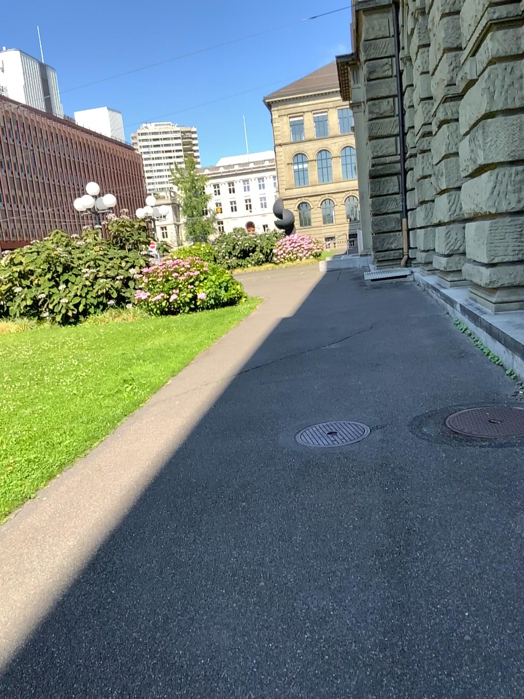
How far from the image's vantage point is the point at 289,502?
3350mm

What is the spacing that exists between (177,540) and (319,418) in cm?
207

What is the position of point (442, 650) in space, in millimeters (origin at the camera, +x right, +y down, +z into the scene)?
(632, 1074, 2025)

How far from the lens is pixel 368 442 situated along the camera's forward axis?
416 cm

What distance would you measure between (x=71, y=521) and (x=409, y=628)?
2081mm

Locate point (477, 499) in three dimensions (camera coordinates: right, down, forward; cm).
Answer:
(115, 84, 308)

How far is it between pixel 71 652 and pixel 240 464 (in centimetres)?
188

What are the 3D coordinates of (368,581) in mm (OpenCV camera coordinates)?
(460, 1024, 2482)

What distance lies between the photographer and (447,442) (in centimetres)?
393

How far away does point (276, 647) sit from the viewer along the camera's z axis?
7.10 ft

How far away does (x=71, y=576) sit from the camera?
9.26 feet

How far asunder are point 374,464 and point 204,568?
1.44 metres

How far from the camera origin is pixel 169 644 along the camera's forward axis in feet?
7.40

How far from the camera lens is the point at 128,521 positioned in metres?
3.31

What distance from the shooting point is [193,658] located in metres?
2.17

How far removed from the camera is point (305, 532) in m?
2.98
